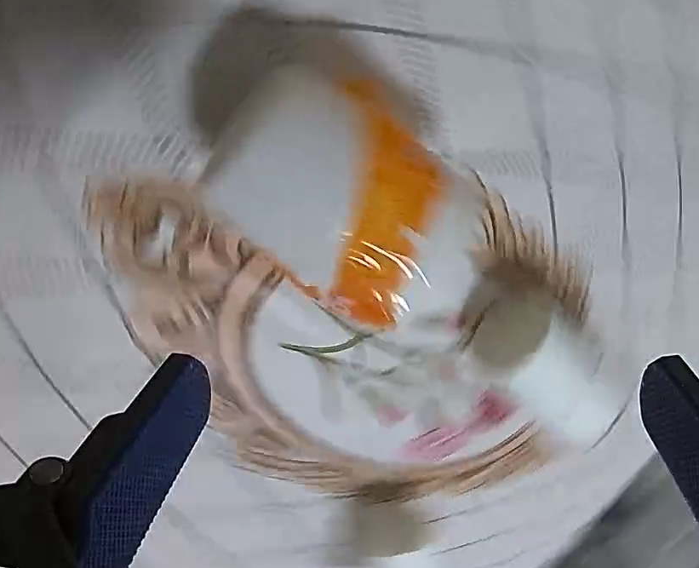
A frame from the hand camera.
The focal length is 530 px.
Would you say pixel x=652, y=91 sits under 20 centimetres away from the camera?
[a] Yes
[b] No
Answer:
[b]
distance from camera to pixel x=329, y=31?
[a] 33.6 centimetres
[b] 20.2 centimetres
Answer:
[b]
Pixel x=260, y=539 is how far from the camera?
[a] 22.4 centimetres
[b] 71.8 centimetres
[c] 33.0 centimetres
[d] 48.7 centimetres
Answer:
[c]
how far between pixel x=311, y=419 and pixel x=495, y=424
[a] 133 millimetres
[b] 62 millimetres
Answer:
[a]
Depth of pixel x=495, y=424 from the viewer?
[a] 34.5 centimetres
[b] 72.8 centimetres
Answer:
[a]
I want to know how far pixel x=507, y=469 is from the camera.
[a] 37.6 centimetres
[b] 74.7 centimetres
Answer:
[a]
